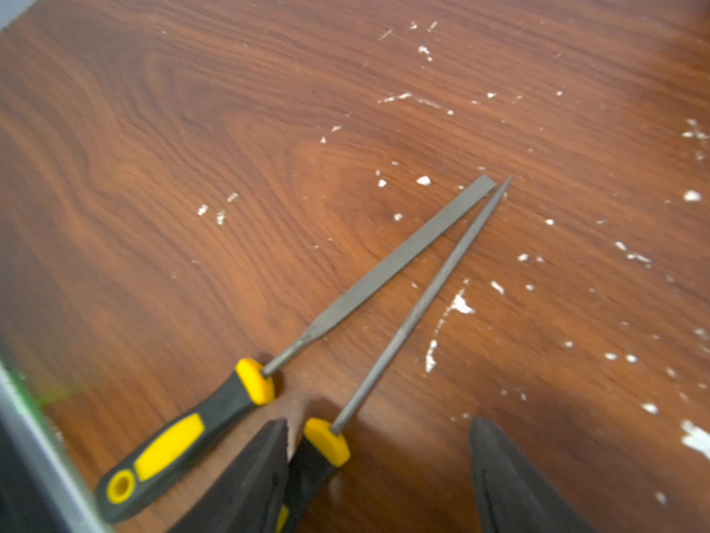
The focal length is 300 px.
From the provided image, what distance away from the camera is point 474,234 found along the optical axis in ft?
0.40

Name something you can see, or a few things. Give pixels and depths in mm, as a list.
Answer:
- flat file (388,267): 122 mm
- round file (421,300): 117 mm

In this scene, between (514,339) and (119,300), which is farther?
(119,300)

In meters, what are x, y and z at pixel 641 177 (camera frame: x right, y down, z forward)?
(0.118, -0.034, 0.120)

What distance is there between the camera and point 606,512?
0.283ft

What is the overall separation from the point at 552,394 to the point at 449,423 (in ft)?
0.12

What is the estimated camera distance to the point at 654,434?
9.1 cm

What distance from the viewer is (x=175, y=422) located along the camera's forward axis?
10.1 centimetres

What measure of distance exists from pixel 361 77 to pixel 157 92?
0.416ft

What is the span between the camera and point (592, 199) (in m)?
0.12

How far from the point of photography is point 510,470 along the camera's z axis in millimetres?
72

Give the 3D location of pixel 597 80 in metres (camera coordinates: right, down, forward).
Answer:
(0.115, -0.082, 0.140)

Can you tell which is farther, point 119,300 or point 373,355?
point 119,300

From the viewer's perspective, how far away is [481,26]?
164 millimetres

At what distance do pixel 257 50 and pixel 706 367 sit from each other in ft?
0.82

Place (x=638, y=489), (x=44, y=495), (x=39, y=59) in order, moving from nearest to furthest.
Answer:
(x=638, y=489), (x=44, y=495), (x=39, y=59)

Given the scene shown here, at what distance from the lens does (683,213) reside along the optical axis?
0.369 ft

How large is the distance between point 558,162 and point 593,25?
8.5cm
